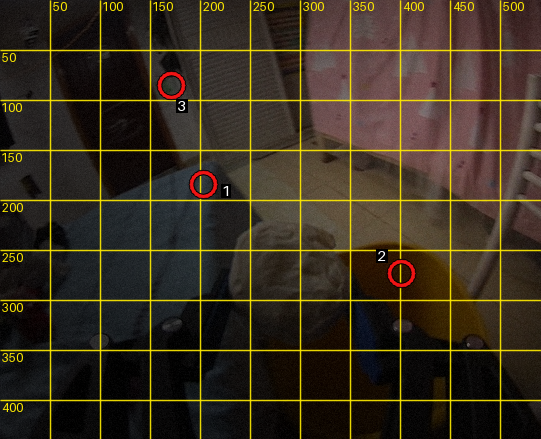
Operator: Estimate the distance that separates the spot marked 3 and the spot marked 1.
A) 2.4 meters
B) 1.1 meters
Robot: A) 2.4 meters
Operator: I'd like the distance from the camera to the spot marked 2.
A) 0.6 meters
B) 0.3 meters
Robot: B) 0.3 meters
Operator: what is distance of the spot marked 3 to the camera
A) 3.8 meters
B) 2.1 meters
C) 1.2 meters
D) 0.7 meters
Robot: B) 2.1 meters
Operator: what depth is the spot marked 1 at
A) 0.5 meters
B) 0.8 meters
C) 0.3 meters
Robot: C) 0.3 meters
